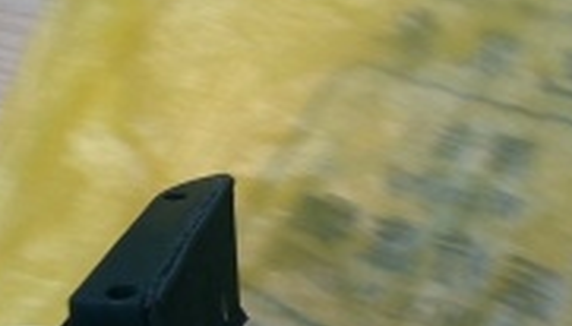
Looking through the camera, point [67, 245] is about 0.144 metres away.
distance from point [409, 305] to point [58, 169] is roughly 0.080 metres
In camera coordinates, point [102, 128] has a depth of 0.159 metres.
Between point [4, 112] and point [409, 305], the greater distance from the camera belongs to point [4, 112].
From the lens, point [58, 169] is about 0.154 metres away.
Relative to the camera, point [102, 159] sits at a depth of 0.155 metres.
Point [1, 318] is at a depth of 0.135 metres.
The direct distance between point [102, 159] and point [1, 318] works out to 0.038 metres.
